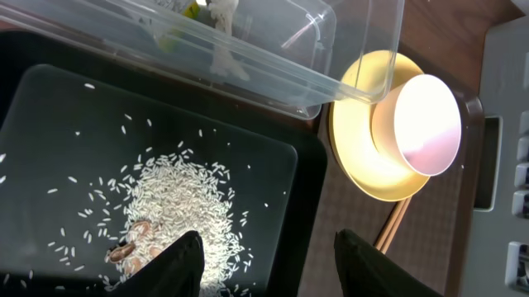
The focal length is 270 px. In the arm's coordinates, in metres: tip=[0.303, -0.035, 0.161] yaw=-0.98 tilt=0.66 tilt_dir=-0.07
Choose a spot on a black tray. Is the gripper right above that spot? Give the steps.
Black tray: at (55, 108)
Where the gripper would land: (187, 193)
Gap right in the picture ~ -0.102 m
Gap up in the picture ~ 0.069 m
Picture right, in the arm's axes = (cos(yaw), sin(yaw)) = (cos(-0.98), sin(-0.98)) = (0.557, -0.830)
Picture up, in the arm's axes = (-sin(yaw), cos(yaw)) = (0.830, 0.557)
Move = gap right * picture right + gap up * picture up = -0.102 * (0.557, -0.830) + 0.069 * (0.830, 0.557) = (0.000, 0.123) m
Target = tip + move = (0.303, -0.035) + (0.000, 0.123) = (0.303, 0.088) m
Length of the move = sqrt(0.000**2 + 0.123**2) = 0.123 m
Lined up (within 0.02 m)? 0.123 >= 0.02, so no
